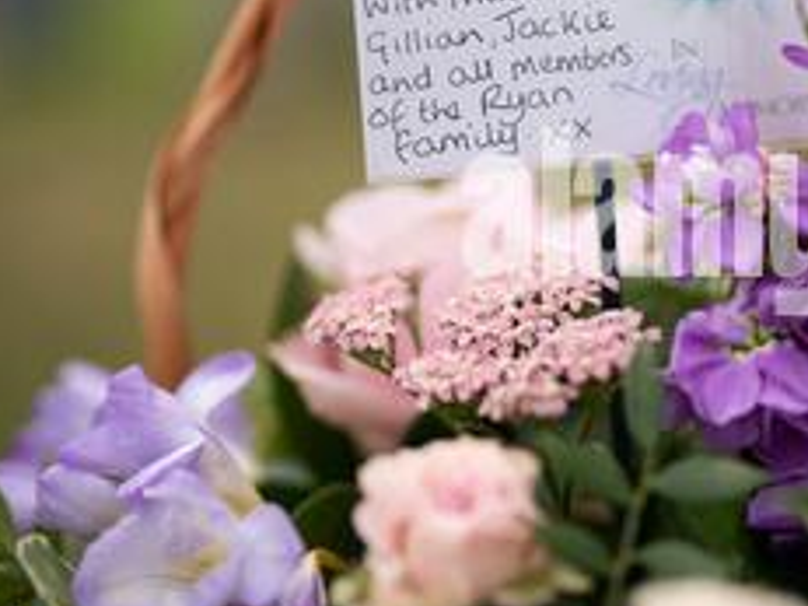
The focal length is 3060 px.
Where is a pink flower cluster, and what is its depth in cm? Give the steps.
Position in the image: (526, 345)
Edge pixels: (397, 376), (641, 320)
Size in the image = sqrt((641 - 397)^2 + (376 - 320)^2) = 250 px
Physical size: about 5.1 cm
Distance = focal length * physical size / size in the image = 3060 * 5.1 / 250 = 62.4 cm
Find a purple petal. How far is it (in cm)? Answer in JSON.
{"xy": [162, 572], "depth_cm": 60.5}
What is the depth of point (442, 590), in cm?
56.4
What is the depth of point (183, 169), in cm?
71.2
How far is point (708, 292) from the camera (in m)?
0.641
